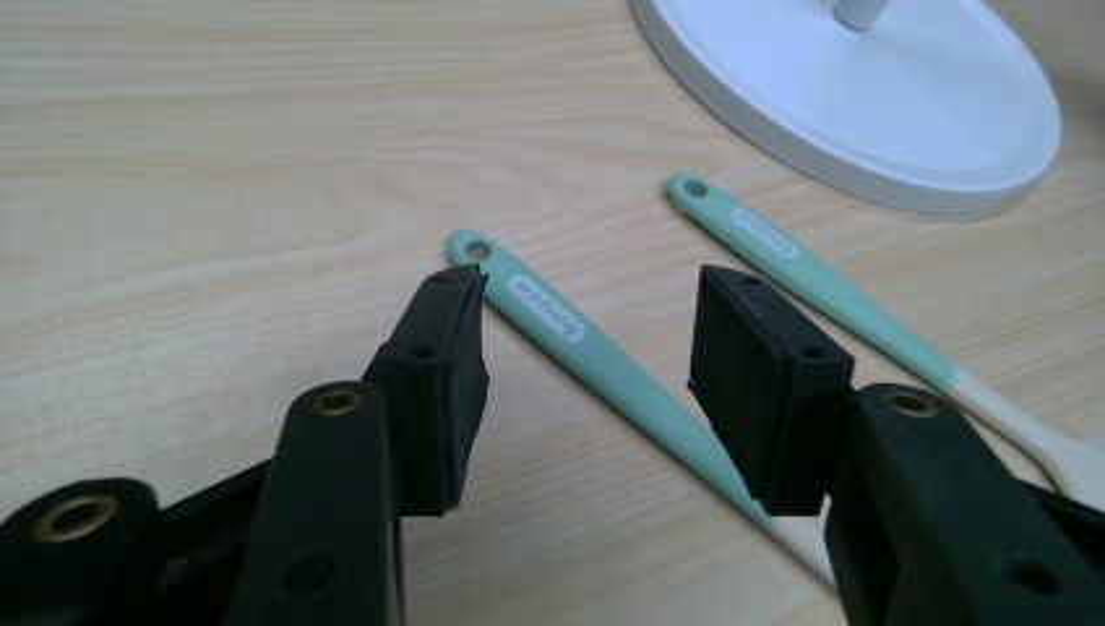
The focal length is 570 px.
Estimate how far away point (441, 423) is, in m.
0.079
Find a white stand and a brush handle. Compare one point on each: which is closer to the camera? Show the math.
White stand: pixel (908, 110), depth ~ 23.4 cm
Brush handle: pixel (522, 296), depth ~ 14.9 cm
Compare the depths: 14.9 < 23.4
Closer to the camera: brush handle
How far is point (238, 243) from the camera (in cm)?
14.5
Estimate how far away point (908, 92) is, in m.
0.241
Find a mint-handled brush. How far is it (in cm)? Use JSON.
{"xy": [1072, 462], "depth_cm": 17.1}
